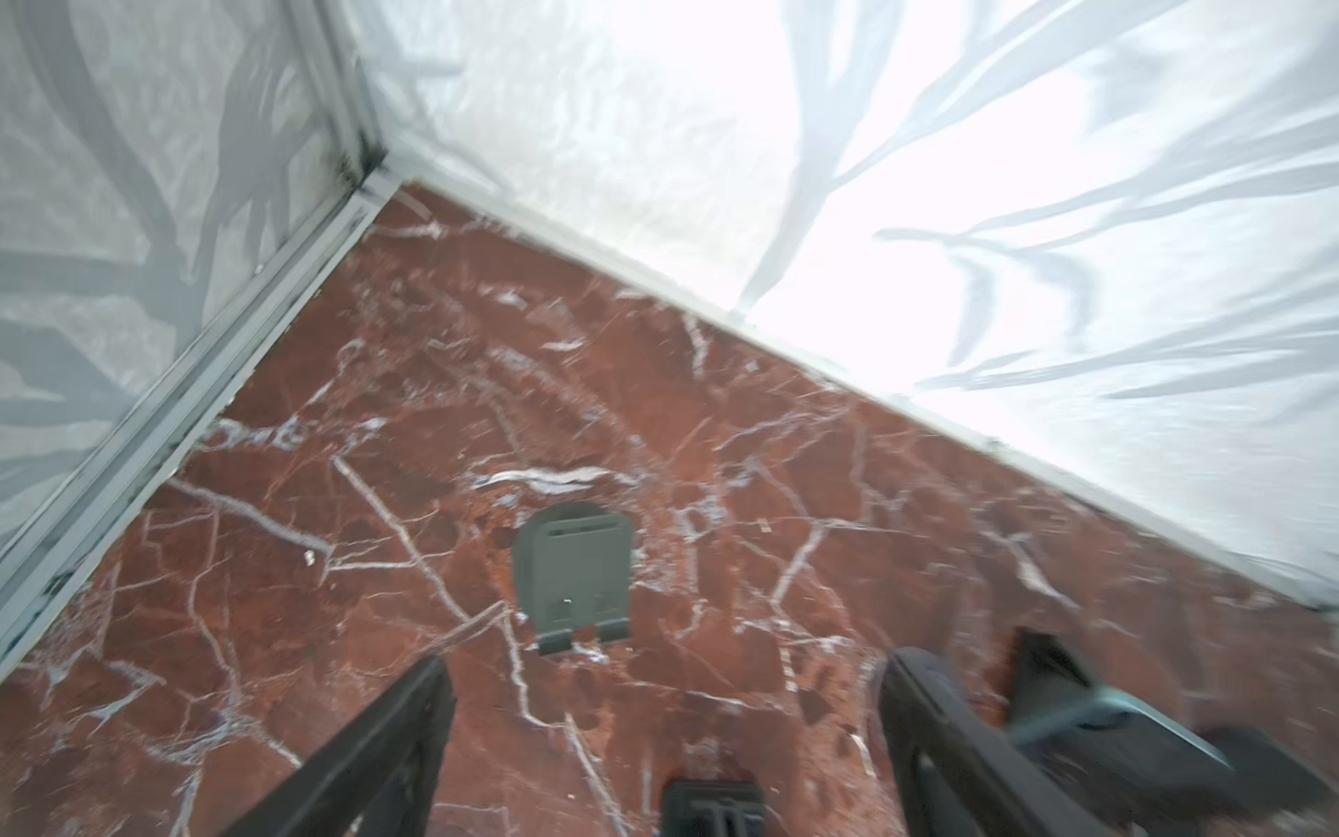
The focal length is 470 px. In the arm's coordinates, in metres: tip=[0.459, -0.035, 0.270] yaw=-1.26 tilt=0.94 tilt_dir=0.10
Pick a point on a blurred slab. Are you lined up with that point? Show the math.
Blurred slab: pixel (1117, 723)
Where the gripper would land if lowered vertically: (558, 668)
Offset right in the image: about 0.276 m
Offset up in the image: about -0.027 m
Image right, in the arm's axes = (cos(yaw), sin(yaw)) = (cos(-1.26), sin(-1.26)) = (0.306, -0.952)
Image up, in the arm's axes = (-sin(yaw), cos(yaw)) = (0.952, 0.306)
Move = offset right * image right + offset up * image up = 0.276 * (0.306, -0.952) + (-0.027) * (0.952, 0.306) = (0.059, -0.271) m
Goal = tip + move = (0.459, -0.035) + (0.059, -0.271) = (0.518, -0.306) m
Length of the move = sqrt(0.059^2 + (-0.271)^2) = 0.277 m
Lined up (within 0.02 m)? 0.277 >= 0.02, so no
